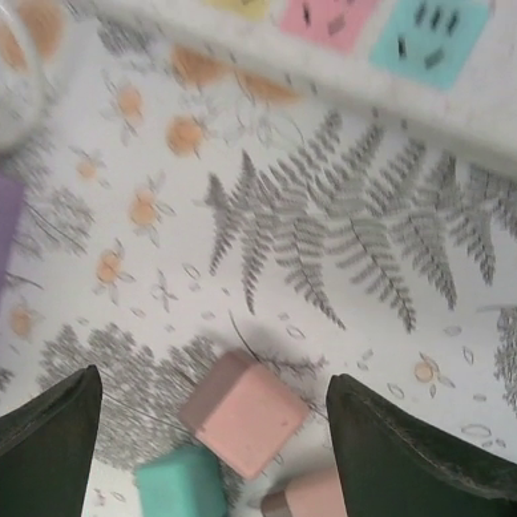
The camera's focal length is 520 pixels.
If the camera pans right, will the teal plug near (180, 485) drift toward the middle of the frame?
No
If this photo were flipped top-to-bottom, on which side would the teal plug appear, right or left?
Left
